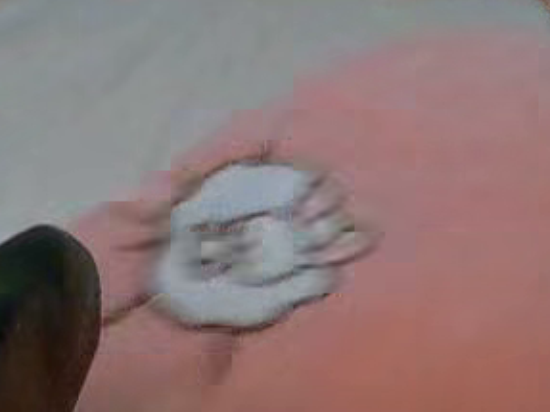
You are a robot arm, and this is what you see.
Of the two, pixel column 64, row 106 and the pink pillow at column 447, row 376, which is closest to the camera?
the pink pillow at column 447, row 376
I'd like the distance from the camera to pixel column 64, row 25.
87.3 cm
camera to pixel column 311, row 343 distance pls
23.7 cm
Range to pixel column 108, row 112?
66.1 cm
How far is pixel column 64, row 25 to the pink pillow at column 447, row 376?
75.0 cm
